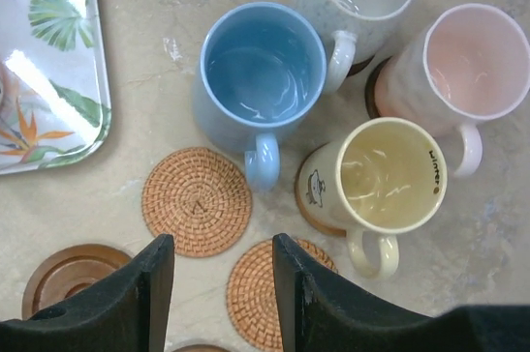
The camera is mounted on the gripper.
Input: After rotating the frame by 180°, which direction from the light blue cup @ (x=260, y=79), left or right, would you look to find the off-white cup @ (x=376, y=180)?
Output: left
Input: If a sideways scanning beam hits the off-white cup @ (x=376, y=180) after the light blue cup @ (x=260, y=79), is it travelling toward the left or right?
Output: right
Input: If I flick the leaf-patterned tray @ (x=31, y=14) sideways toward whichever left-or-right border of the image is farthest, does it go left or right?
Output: right
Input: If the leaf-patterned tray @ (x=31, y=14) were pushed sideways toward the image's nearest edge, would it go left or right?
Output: left
